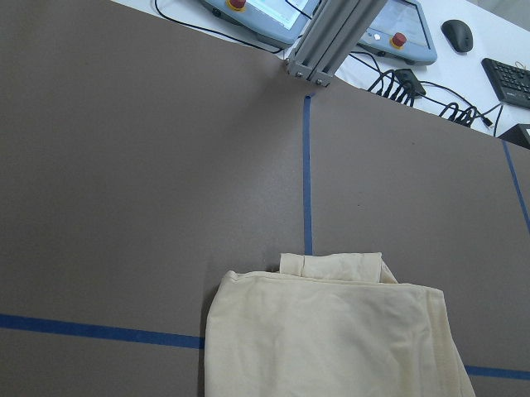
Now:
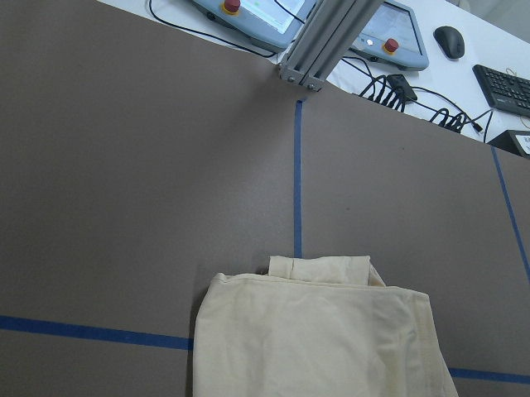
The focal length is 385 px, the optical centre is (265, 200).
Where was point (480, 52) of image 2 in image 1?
[489, 45]
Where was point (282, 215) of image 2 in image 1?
[292, 212]
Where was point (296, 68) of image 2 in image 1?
[303, 63]
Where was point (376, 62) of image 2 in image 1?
[383, 57]
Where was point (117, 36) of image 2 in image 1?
[123, 34]
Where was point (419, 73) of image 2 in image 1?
[427, 67]
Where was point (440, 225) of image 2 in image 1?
[452, 220]
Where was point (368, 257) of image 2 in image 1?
[379, 254]
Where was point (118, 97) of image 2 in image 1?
[126, 94]
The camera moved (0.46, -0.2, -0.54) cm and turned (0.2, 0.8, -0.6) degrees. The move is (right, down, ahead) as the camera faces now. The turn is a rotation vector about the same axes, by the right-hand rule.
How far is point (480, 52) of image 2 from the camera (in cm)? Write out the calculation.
In image 1: (489, 45)
Lens distortion: small
Without the rotation = (489, 45) rotated by (-0.2, -0.8, 0.6) degrees = (483, 50)
Shift in x = 483 - 480 = 3 px, too small to triangulate
Depth ≈ 109.1 cm
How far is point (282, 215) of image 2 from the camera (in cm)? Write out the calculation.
In image 1: (292, 212)
Lens distortion: small
Without the rotation = (292, 212) rotated by (-0.2, -0.8, 0.6) degrees = (286, 214)
Shift in x = 286 - 282 = 4 px, too small to triangulate
Depth ≈ 45.1 cm
